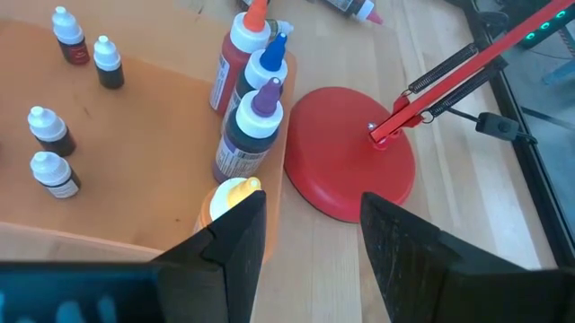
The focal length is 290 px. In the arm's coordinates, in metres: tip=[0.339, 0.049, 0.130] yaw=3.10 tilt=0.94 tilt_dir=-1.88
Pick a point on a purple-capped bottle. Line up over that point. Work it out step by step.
Purple-capped bottle: at (252, 125)
Going straight down, the gripper lands at: (238, 272)
Offset right in the picture ≈ -0.018 m (as if seen from straight overhead; perspective puts the point's pixel right of the landing spot)
Offset up in the picture ≈ 0.066 m
Picture right, in the arm's axes = (cos(yaw), sin(yaw)) = (cos(3.10), sin(3.10)) = (-0.999, 0.042)
Picture up, in the arm's axes = (-sin(yaw), cos(yaw)) = (-0.042, -0.999)
Move = offset right · picture right + offset up · picture up = -0.018 · (-0.999, 0.042) + 0.066 · (-0.042, -0.999) = (0.015, -0.067) m
New position = tip + move = (0.339, 0.049) + (0.015, -0.067) = (0.354, -0.018) m
Length of the move = √(0.015² + (-0.067)²) = 0.069 m
Lined up to begin with (within 0.02 m)? 0.069 ≥ 0.02, so no
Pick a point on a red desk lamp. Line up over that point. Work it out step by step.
Red desk lamp: at (350, 160)
Going straight down, the gripper lands at: (238, 272)
Offset right in the picture ≈ 0.094 m
Offset up in the picture ≈ 0.103 m
Picture right, in the arm's axes = (cos(yaw), sin(yaw)) = (cos(3.10), sin(3.10)) = (-0.999, 0.042)
Picture up, in the arm's axes = (-sin(yaw), cos(yaw)) = (-0.042, -0.999)
Move = offset right · picture right + offset up · picture up = 0.094 · (-0.999, 0.042) + 0.103 · (-0.042, -0.999) = (-0.098, -0.099) m
New position = tip + move = (0.339, 0.049) + (-0.098, -0.099) = (0.241, -0.050) m
Length of the move = √((-0.098)² + (-0.099)²) = 0.139 m
Lined up to begin with (within 0.02 m)? 0.139 ≥ 0.02, so no
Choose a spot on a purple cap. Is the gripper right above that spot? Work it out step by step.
Purple cap: at (264, 103)
Going straight down, the gripper lands at: (238, 272)
Offset right in the picture ≈ -0.014 m (as if seen from straight overhead; perspective puts the point's pixel right of the landing spot)
Offset up in the picture ≈ 0.073 m
Picture right, in the arm's axes = (cos(yaw), sin(yaw)) = (cos(3.10), sin(3.10)) = (-0.999, 0.042)
Picture up, in the arm's axes = (-sin(yaw), cos(yaw)) = (-0.042, -0.999)
Move = offset right · picture right + offset up · picture up = -0.014 · (-0.999, 0.042) + 0.073 · (-0.042, -0.999) = (0.011, -0.074) m
New position = tip + move = (0.339, 0.049) + (0.011, -0.074) = (0.350, -0.025) m
Length of the move = √(0.011² + (-0.074)²) = 0.075 m
Lined up (within 0.02 m)? 0.075 ≥ 0.02, so no
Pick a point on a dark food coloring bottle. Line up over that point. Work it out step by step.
Dark food coloring bottle: at (48, 128)
Going straight down, the gripper lands at: (238, 272)
Offset right in the picture ≈ -0.137 m
Offset up in the picture ≈ 0.071 m
Picture right, in the arm's axes = (cos(yaw), sin(yaw)) = (cos(3.10), sin(3.10)) = (-0.999, 0.042)
Picture up, in the arm's axes = (-sin(yaw), cos(yaw)) = (-0.042, -0.999)
Move = offset right · picture right + offset up · picture up = -0.137 · (-0.999, 0.042) + 0.071 · (-0.042, -0.999) = (0.134, -0.077) m
New position = tip + move = (0.339, 0.049) + (0.134, -0.077) = (0.473, -0.028) m
Length of the move = √(0.134² + (-0.077)²) = 0.155 m
Lined up to begin with (within 0.02 m)? 0.155 ≥ 0.02, so no
